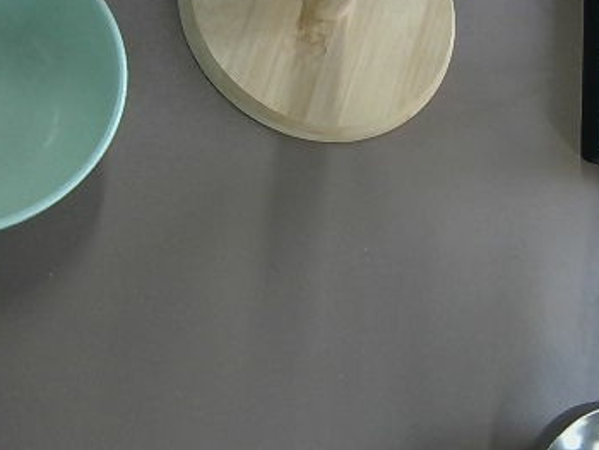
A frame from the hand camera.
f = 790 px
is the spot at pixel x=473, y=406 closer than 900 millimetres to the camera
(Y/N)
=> Y
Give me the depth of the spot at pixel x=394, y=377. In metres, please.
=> around 0.391 metres
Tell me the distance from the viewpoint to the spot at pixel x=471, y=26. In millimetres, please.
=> around 445 millimetres
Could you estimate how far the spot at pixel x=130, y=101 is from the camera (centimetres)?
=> around 39.1 centimetres
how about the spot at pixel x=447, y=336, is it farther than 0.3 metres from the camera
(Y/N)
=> Y
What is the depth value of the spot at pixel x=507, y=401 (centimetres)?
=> around 40.1 centimetres
